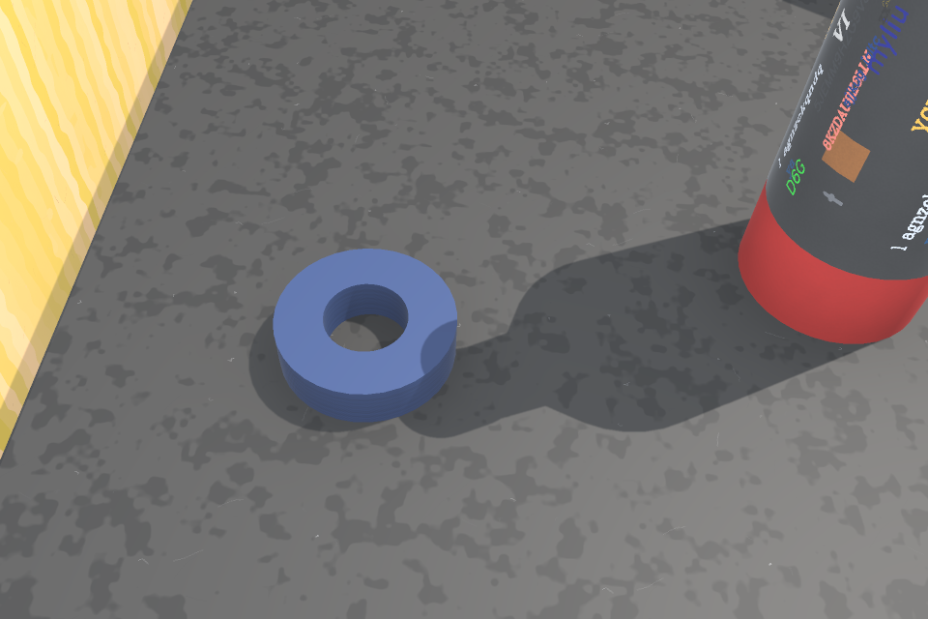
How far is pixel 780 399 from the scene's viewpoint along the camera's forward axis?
0.339 metres

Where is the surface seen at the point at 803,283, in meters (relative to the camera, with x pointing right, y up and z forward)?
(0.131, 0.010, 0.342)

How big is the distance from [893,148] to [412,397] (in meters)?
0.181

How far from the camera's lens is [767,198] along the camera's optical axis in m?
0.348

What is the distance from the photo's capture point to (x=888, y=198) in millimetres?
297

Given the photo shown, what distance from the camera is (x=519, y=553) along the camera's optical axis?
11.70 inches

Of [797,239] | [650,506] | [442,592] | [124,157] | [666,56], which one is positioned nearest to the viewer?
[442,592]

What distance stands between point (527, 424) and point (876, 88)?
0.161 m

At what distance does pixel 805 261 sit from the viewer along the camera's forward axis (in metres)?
0.335

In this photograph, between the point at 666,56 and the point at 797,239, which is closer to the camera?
the point at 797,239

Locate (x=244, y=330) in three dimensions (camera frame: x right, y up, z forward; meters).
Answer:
(-0.087, -0.008, 0.350)

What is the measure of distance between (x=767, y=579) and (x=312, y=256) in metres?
0.215

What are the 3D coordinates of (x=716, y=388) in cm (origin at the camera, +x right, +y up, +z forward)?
(9.7, -3.0, 34.1)

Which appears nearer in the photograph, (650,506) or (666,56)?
(650,506)

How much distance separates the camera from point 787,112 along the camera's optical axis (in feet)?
1.459

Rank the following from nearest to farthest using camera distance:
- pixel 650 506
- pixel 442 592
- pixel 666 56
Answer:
pixel 442 592
pixel 650 506
pixel 666 56

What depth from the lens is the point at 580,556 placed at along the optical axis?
29.7 centimetres

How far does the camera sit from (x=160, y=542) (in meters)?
0.295

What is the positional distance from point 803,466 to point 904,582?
4.9cm

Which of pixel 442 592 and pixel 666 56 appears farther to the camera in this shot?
pixel 666 56

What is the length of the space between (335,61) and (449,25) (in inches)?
2.65

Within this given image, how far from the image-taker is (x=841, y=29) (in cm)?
28.6

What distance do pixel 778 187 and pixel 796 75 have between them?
0.157 m
